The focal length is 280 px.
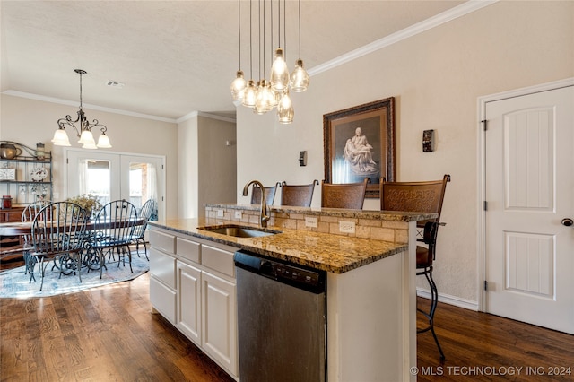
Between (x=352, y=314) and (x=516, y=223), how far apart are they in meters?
2.19

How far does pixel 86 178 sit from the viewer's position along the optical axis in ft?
18.2

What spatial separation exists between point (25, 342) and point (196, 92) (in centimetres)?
410

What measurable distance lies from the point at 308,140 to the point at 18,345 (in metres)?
3.66

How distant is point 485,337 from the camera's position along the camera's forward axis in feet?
7.20

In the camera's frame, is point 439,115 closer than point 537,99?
No

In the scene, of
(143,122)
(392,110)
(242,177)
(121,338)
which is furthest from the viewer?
(143,122)

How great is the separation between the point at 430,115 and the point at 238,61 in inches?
101

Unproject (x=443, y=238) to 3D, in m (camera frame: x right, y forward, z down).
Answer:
(1.60, 2.91, 0.48)

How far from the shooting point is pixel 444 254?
2.90 m

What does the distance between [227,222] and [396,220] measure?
154 centimetres

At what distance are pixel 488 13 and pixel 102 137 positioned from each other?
190 inches

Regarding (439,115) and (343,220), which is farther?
(439,115)

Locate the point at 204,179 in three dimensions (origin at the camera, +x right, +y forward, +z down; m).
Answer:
(-1.85, 6.32, -0.25)

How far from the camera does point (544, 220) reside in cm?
234

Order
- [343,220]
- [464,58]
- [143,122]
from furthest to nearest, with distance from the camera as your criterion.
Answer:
[143,122], [464,58], [343,220]

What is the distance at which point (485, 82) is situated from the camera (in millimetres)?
2631

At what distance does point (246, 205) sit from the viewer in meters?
2.68

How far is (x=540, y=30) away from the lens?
2.34 metres

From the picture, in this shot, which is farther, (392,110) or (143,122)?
(143,122)

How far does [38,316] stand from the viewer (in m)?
2.63

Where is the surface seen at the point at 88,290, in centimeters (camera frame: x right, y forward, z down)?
(-234, 335, 117)

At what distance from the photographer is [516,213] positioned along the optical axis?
2.49m
